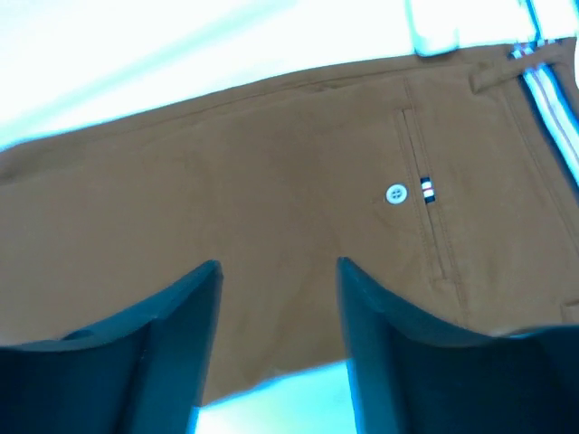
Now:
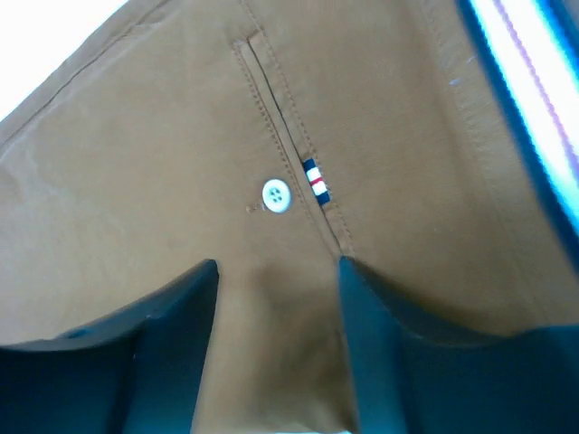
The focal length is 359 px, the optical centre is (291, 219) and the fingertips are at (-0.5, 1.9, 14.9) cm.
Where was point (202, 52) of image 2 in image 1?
[367, 110]
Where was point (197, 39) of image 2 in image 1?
[366, 103]
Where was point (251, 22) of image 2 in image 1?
[408, 102]
